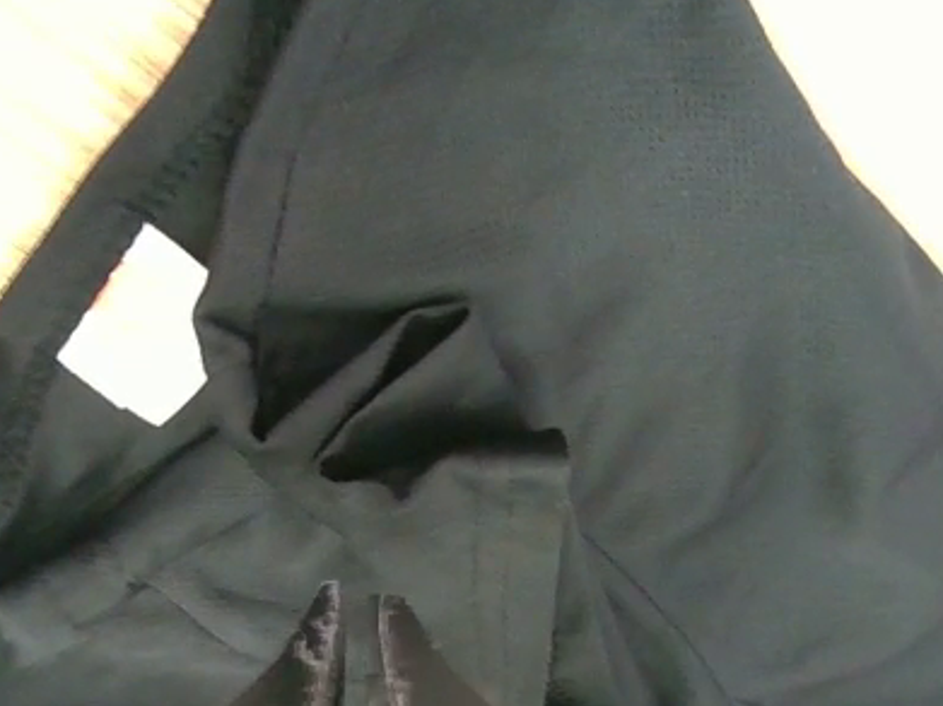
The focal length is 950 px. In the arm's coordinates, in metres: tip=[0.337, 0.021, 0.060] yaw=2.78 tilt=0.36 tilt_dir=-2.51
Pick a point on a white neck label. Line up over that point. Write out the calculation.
White neck label: pixel (143, 328)
Spot straight below the gripper: (332, 523)
Error right in the picture ≈ -0.029 m
Error up in the picture ≈ 0.031 m
Picture right, in the arm's axes = (cos(yaw), sin(yaw)) = (cos(2.78), sin(2.78)) = (-0.935, 0.354)
Picture up, in the arm's axes = (-sin(yaw), cos(yaw)) = (-0.354, -0.935)
Move = error right × picture right + error up × picture up = -0.029 × (-0.935, 0.354) + 0.031 × (-0.354, -0.935) = (0.016, -0.039) m
Target = tip + move = (0.337, 0.021) + (0.016, -0.039) = (0.353, -0.018) m
Distance to move = √(0.016² + (-0.039)²) = 0.042 m
Lined up already (within 0.02 m)? 0.042 ≥ 0.02, so no
